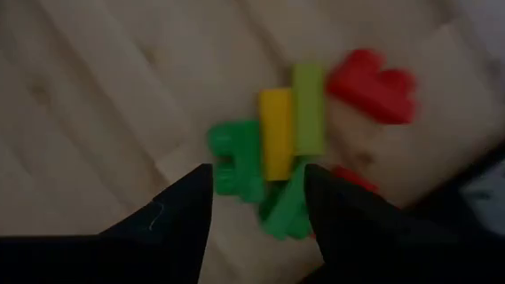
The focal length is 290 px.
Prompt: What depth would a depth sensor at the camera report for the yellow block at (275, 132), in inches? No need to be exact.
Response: Looks like 9 in.

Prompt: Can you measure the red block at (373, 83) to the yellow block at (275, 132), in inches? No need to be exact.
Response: Roughly 3 in.

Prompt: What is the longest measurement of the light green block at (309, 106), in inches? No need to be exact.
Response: I'd guess 3 in.

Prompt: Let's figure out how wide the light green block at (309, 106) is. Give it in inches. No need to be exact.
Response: Approximately 1 in.

